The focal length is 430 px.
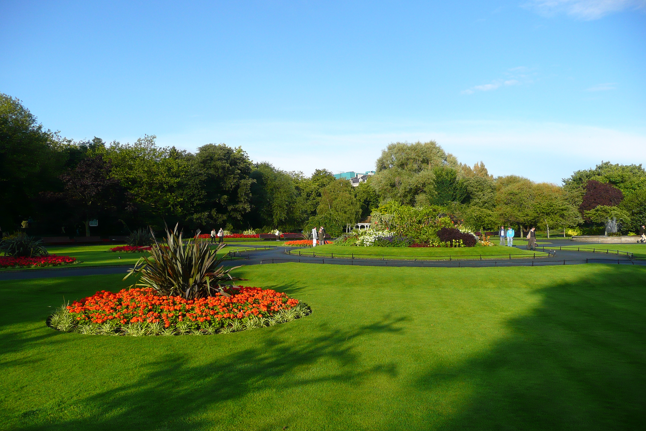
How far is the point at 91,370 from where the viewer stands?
620 centimetres

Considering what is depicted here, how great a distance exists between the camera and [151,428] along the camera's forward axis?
14.6 feet

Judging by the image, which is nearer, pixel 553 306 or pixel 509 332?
pixel 509 332

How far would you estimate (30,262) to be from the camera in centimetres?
2010

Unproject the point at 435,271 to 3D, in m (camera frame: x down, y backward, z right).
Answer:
(2.46, -18.74, 4.91)

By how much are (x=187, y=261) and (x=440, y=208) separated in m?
26.9

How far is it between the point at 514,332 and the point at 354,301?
183 inches

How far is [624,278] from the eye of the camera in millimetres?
17087

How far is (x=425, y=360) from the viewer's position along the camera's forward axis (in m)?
6.96

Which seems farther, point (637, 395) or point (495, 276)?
point (495, 276)

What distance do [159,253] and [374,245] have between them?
72.5 ft

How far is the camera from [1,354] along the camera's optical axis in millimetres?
6726

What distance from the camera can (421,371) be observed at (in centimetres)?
641

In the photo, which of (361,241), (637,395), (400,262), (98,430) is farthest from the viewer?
(361,241)

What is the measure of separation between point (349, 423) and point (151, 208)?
53925 millimetres

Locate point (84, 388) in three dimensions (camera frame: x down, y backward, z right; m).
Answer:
(2.23, -5.53, -3.09)

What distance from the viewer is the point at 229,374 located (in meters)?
6.12

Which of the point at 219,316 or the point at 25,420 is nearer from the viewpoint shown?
the point at 25,420

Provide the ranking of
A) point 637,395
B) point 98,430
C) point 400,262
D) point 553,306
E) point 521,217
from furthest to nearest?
1. point 521,217
2. point 400,262
3. point 553,306
4. point 637,395
5. point 98,430

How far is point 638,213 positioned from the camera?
56.0 m

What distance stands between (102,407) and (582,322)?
32.2 ft

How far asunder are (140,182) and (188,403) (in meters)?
55.9

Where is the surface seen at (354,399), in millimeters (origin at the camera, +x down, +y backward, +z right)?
(2292, -5352, 391)
